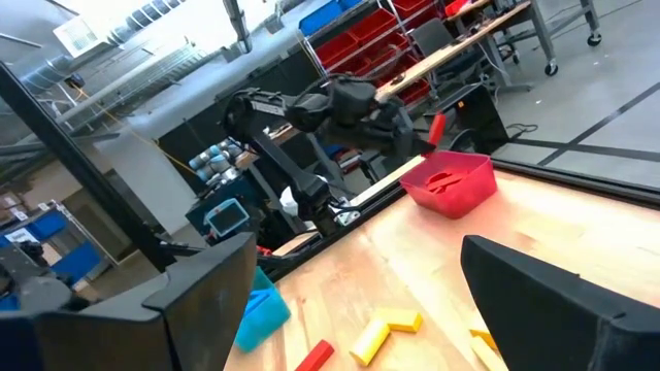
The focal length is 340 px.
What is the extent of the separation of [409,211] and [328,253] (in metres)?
0.217

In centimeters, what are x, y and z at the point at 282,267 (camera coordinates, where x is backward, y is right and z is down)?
(-83.1, -12.3, 19.9)

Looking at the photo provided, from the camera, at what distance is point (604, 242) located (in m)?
0.409

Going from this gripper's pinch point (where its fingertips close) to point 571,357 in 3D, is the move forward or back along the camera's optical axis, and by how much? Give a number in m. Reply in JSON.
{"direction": "back", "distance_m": 0.044}

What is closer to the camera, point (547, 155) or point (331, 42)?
point (547, 155)

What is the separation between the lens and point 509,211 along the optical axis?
0.561m

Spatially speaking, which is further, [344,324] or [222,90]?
[222,90]

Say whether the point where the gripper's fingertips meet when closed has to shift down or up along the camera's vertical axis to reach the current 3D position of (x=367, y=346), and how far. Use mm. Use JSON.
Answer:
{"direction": "down", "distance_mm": 199}

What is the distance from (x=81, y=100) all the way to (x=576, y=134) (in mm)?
5201

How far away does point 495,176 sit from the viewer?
0.681 metres

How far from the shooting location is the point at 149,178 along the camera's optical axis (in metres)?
4.952

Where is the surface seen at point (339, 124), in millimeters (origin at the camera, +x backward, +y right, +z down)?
(-599, 15, -114)

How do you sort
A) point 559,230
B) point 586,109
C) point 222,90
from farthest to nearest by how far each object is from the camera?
point 222,90
point 586,109
point 559,230

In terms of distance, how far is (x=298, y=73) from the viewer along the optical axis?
4.748 metres

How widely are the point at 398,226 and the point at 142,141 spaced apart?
5152 millimetres

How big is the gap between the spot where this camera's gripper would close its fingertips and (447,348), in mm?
375

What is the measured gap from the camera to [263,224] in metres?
2.997

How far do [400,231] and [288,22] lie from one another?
5048 mm

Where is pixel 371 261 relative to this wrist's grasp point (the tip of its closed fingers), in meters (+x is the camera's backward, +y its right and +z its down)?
(-0.561, 0.070, 0.130)

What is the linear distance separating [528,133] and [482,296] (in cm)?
294.6

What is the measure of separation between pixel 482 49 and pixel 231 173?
117.88 inches

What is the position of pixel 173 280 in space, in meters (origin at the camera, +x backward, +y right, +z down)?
(-0.068, -0.032, 0.019)

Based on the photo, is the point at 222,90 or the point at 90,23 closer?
the point at 90,23

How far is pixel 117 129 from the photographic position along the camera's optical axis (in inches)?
189.95

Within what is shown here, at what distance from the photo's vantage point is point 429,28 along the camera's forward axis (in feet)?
12.538

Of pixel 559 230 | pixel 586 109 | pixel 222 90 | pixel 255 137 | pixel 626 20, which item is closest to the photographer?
pixel 559 230

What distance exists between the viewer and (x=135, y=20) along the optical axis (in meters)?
3.250
